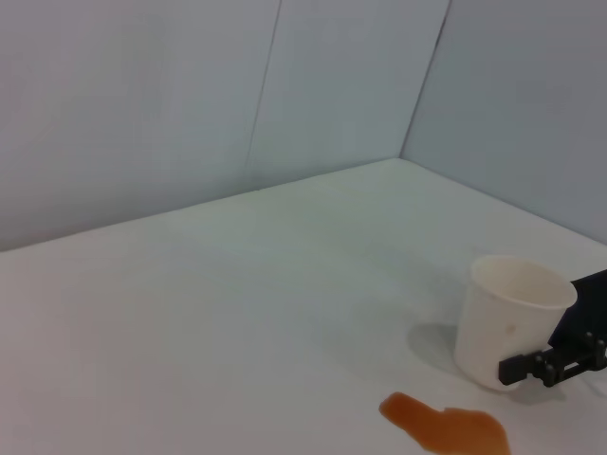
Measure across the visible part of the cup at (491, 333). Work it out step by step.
Physical size ≈ 9.9 cm
Edges: (465, 374), (536, 263)
Size in pixels = √((536 − 465)² + (374 − 263)²) = 132 px
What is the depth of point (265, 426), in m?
0.33
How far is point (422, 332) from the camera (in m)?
0.47
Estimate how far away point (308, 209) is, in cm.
64.0
